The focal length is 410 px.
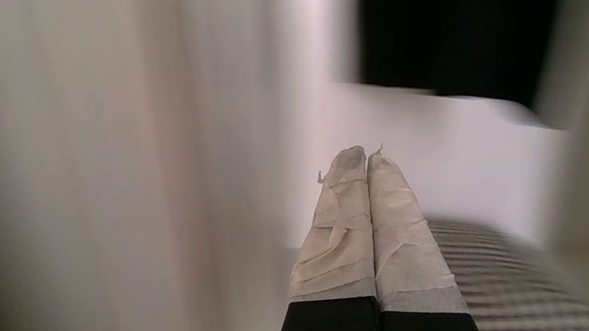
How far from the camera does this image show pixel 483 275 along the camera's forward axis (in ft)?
2.13

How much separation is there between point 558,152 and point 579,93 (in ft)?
0.43

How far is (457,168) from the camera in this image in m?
0.89

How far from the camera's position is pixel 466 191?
90.4cm

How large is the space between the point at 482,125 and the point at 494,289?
0.37m

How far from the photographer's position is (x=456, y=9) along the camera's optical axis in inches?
24.57

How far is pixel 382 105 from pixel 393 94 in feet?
0.11

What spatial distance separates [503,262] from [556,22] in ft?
1.30

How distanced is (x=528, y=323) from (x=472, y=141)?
0.41m

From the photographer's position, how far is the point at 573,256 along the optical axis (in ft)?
3.02

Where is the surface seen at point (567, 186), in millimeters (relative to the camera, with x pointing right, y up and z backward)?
(631, -49, -879)

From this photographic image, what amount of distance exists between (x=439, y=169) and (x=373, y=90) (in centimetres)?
24.0

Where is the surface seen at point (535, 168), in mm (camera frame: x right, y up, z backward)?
(544, -7, -866)

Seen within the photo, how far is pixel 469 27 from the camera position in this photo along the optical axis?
62.1 cm

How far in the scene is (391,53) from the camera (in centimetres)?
71.9

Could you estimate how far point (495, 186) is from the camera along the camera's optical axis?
893 mm

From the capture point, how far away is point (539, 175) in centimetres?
87.0

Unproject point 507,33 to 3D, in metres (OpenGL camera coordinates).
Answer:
(0.325, 0.201, -0.595)
